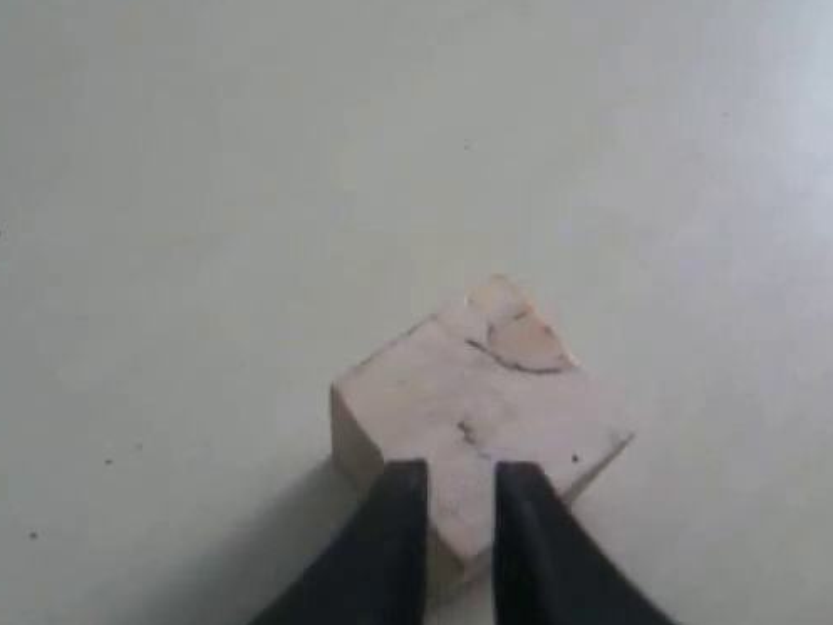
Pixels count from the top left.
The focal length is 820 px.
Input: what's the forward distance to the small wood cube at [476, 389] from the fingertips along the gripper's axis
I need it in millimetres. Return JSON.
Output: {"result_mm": 19}
